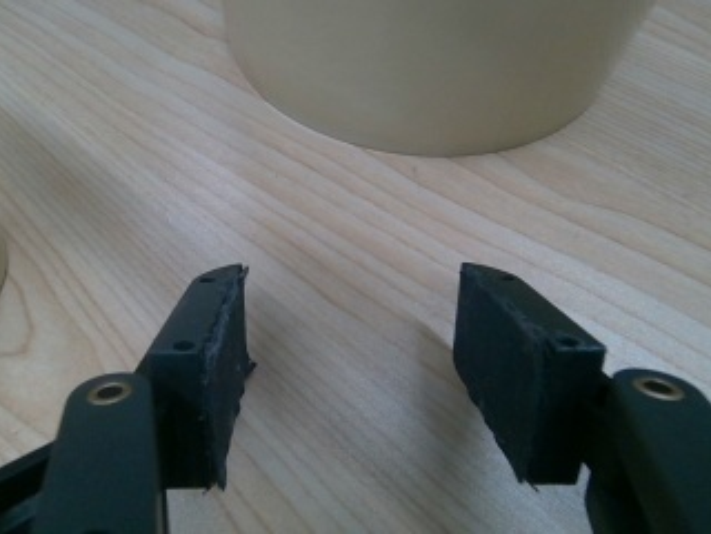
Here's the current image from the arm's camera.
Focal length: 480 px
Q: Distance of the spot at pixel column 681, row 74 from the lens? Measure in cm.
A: 17.3 centimetres
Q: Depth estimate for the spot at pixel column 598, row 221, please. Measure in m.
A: 0.136 metres
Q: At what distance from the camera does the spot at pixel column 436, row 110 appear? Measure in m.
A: 0.130 metres
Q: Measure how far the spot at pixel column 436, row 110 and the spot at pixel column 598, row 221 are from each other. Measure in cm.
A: 5.3 centimetres
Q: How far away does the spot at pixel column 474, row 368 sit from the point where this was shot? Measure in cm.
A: 8.9 centimetres
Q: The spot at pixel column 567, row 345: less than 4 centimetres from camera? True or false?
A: False
